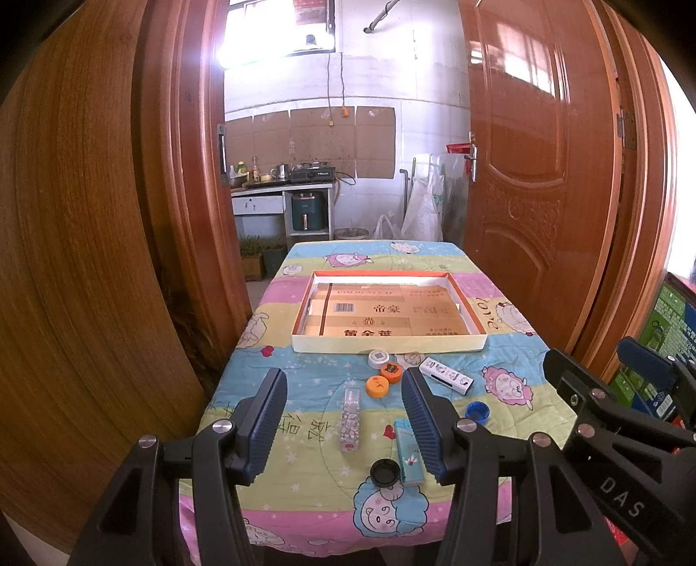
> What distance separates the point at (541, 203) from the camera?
24.6 inches
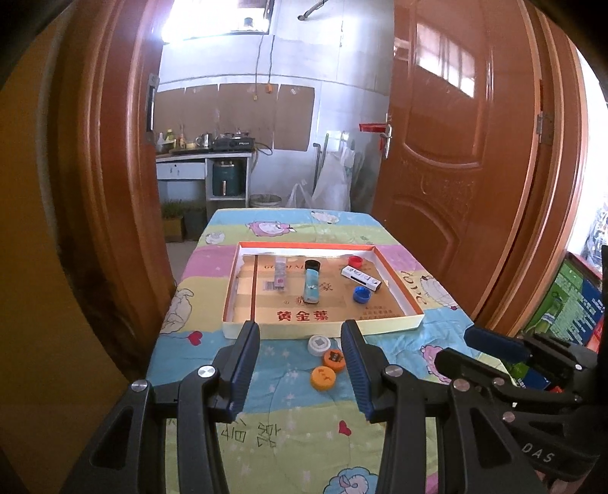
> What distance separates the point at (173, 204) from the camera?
74.2 inches
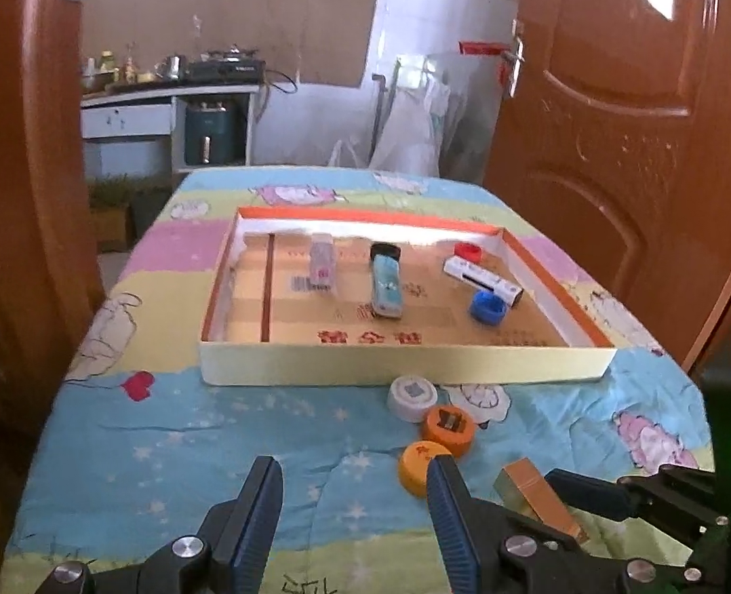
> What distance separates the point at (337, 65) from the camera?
76.4 inches
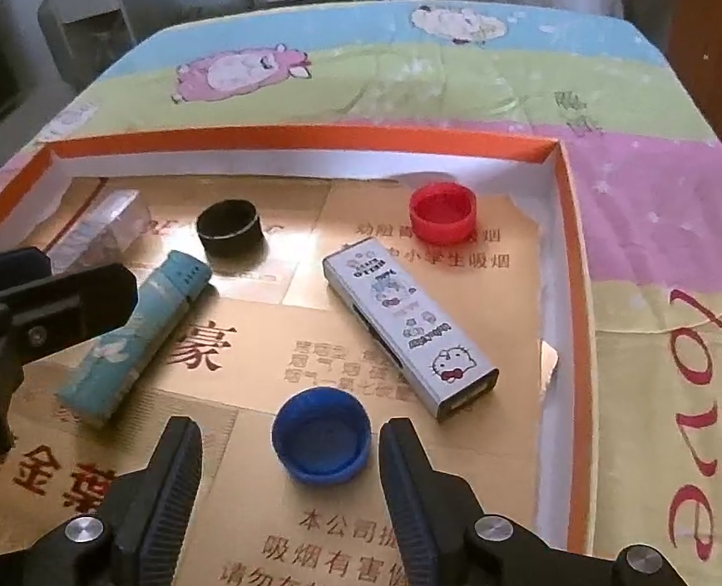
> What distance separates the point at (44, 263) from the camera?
6.0 inches
